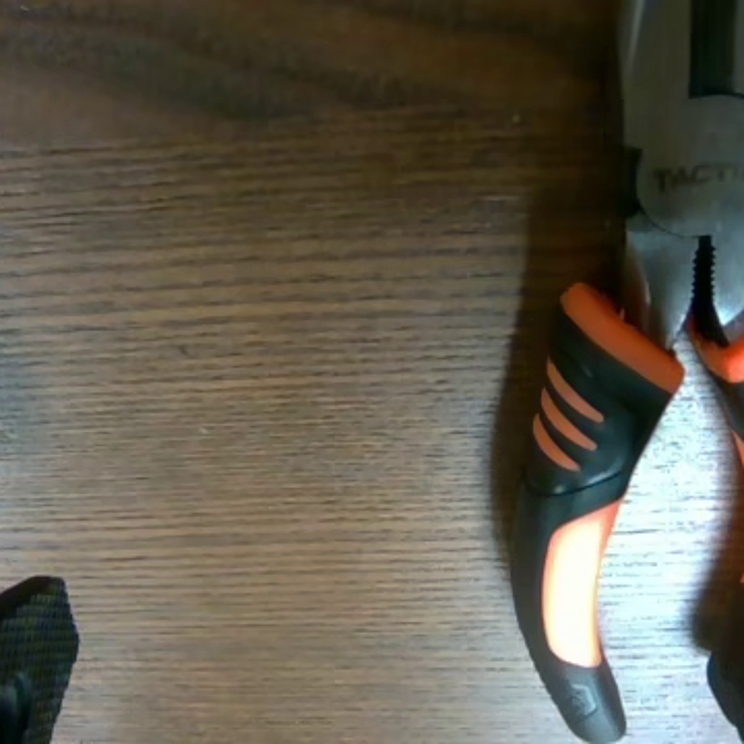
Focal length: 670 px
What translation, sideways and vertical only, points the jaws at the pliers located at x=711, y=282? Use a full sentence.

For the TCP to aim directly at the pliers located at x=711, y=282, the required in-plane correction is 1.6 inches right and 1.8 inches up.

